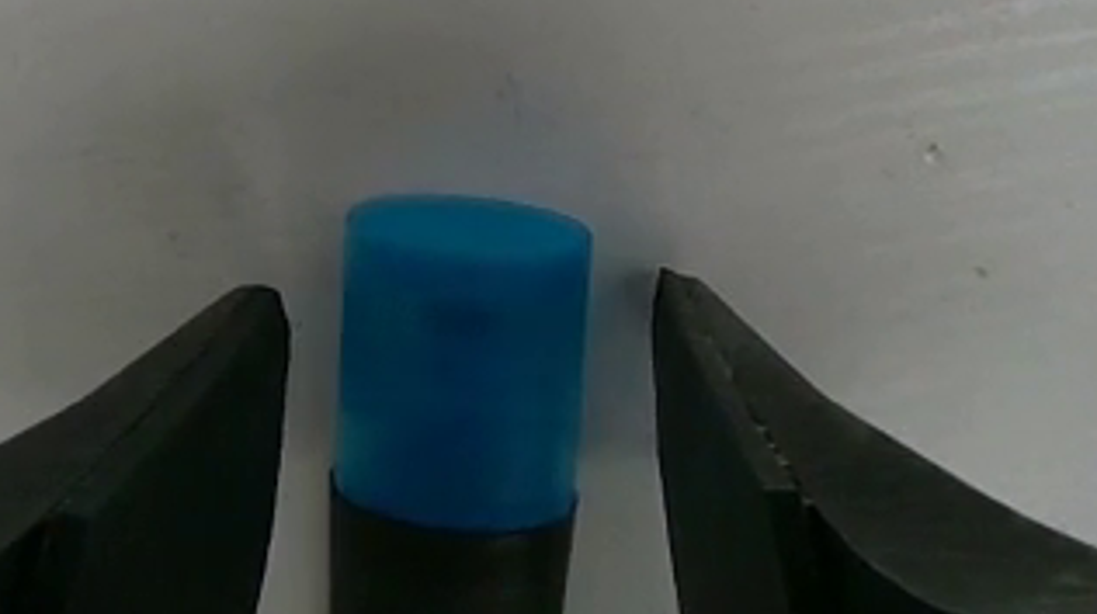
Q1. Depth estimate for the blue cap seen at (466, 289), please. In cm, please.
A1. 14.0 centimetres.

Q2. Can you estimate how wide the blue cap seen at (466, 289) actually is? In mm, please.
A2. 26 millimetres.

